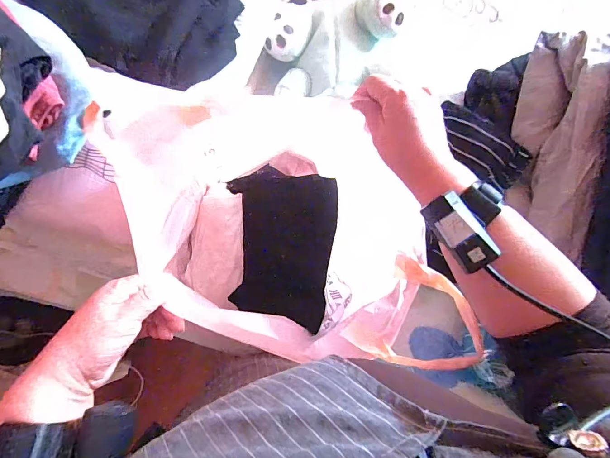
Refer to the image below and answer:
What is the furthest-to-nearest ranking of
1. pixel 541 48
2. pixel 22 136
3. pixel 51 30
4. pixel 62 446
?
pixel 541 48, pixel 51 30, pixel 22 136, pixel 62 446

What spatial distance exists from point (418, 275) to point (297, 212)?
26.2 cm

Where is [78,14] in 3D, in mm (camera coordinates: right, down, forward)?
(-317, -299, 489)

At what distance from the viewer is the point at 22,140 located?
0.36 meters

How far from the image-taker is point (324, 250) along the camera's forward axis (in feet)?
1.99

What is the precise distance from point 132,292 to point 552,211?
71.5 centimetres

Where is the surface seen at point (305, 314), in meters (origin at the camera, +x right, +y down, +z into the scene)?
(0.000, 0.149, 0.606)

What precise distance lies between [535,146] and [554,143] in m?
0.04

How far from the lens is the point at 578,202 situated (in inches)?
24.60

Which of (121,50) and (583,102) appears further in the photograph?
(583,102)

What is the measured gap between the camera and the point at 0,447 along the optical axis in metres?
0.24

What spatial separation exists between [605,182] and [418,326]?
439 millimetres

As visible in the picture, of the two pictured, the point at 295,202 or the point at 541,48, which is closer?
the point at 295,202

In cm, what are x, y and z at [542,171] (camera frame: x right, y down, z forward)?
(45.9, -11.1, 67.4)

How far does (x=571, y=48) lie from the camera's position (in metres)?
0.68

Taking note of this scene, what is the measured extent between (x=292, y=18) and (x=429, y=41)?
37.8cm

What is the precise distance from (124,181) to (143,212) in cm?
3.6

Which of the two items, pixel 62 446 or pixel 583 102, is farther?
pixel 583 102

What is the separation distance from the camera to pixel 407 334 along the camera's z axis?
76.4 centimetres

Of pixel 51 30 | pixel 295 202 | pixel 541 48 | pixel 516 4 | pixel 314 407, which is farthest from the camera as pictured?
pixel 516 4

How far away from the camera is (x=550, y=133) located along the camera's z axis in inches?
27.15

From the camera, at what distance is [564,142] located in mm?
644

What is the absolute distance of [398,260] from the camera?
447 mm
